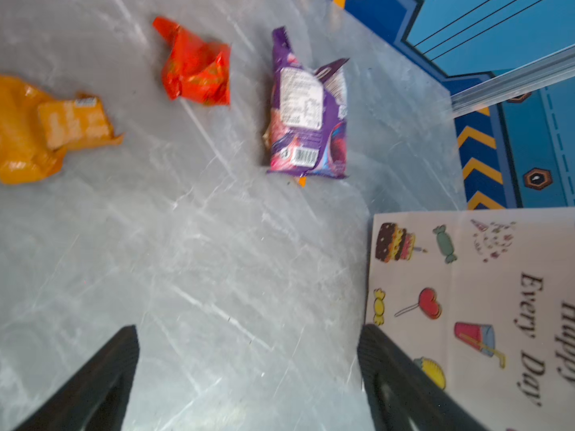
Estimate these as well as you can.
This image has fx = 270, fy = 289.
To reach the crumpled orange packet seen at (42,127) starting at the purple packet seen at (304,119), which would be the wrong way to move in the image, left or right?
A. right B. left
A.
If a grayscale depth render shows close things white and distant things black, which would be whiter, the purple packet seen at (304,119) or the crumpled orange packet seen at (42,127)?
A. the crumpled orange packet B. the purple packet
A.
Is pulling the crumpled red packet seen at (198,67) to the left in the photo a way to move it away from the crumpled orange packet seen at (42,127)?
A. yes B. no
B.
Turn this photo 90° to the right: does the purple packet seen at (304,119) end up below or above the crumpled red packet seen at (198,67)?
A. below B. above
A.
